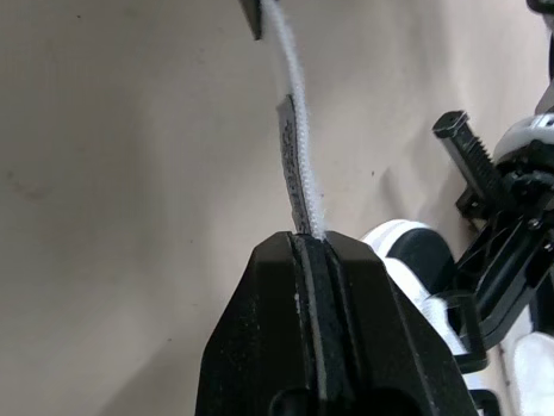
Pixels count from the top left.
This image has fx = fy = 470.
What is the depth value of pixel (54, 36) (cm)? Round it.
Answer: 11
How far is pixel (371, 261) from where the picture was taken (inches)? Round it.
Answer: 3
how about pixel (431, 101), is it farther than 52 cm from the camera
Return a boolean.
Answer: false
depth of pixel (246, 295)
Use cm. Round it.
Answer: 7
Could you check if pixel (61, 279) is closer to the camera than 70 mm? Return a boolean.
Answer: false
